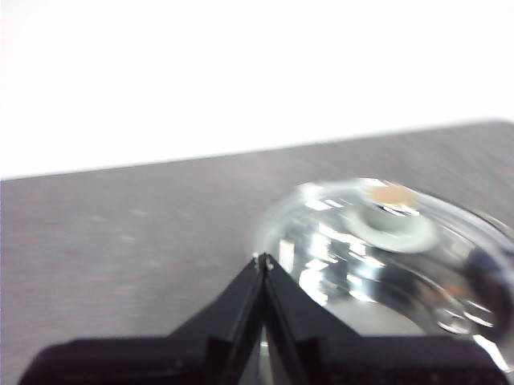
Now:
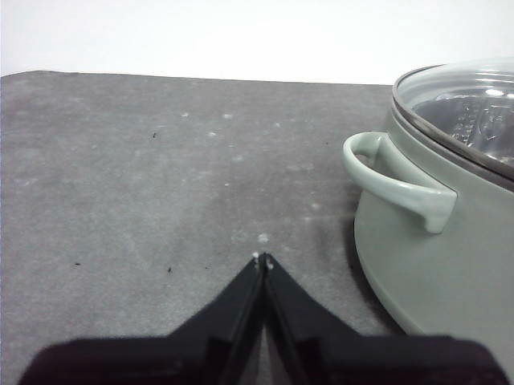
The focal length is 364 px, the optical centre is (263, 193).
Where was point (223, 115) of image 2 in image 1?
[135, 211]
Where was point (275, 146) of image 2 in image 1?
[185, 239]
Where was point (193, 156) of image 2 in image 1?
[110, 268]
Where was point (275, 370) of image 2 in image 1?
on the gripper
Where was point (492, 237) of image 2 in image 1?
hidden
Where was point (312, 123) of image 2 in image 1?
[216, 205]
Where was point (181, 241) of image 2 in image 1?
hidden
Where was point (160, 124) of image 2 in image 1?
[75, 235]
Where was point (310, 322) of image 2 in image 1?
on the gripper
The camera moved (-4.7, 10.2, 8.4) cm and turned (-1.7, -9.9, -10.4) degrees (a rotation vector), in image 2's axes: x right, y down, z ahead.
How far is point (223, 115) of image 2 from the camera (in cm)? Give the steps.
Same point in image 1: (135, 211)
Lens distortion: small
With the camera's turn undone = (135, 211) rotated by (1.7, 9.9, 10.4) degrees = (202, 183)
Disparity in y = 183 - 115 = 68 px
Pixels from centre = 183 - 193 = -10 px
Depth = (focal length × move down - pixels from centre × move ahead) / disparity = (364 × 10.2 - (-10) × 8.4) / 68 = (3712.8 - (-84)) / 68 = 3796.8 / 68 = 55.8 cm
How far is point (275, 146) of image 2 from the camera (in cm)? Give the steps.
Same point in image 1: (185, 239)
Lens distortion: small
With the camera's turn undone = (185, 239) rotated by (1.7, 9.9, 10.4) degrees = (243, 218)
Disparity in y = 218 - 146 = 72 px
Pixels from centre = 218 - 193 = 25 px
Depth = (focal length × move down - pixels from centre × move ahead) / disparity = (364 × 10.2 - 25 × 8.4) / 72 = (3712.8 - 210) / 72 = 3502.8 / 72 = 48.7 cm
